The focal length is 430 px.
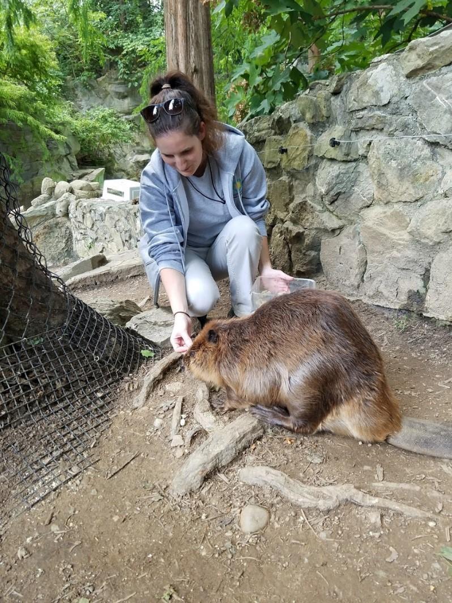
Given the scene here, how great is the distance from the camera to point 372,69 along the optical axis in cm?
226

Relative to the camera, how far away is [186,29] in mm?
2844

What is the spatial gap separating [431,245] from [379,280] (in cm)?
36

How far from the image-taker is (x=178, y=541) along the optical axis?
1231mm

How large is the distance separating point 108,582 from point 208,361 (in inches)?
32.0

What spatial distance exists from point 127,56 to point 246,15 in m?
13.1

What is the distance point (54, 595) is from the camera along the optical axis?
3.56 feet

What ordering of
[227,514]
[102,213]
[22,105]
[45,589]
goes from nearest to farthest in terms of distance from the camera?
[45,589] → [227,514] → [102,213] → [22,105]

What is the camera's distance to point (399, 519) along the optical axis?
4.08ft

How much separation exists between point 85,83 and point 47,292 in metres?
15.0

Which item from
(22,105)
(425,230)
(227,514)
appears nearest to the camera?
(227,514)

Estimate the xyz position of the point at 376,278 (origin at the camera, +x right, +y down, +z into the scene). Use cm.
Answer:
(85, -13, 244)

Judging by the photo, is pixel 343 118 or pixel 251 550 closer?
pixel 251 550

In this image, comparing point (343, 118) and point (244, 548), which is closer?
point (244, 548)

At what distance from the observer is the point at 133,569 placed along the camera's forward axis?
1147mm

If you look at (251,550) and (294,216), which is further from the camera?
(294,216)

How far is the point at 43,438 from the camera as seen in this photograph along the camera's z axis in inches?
63.5

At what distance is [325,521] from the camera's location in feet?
4.13

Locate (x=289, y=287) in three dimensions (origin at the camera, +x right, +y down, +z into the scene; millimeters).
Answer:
(304, -66, 2057)

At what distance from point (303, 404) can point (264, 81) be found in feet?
8.05

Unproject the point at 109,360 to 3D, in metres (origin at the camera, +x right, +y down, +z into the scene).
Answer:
(-0.54, 0.27, 1.99)

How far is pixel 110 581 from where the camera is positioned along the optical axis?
1.11 m

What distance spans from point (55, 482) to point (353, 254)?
1946 millimetres
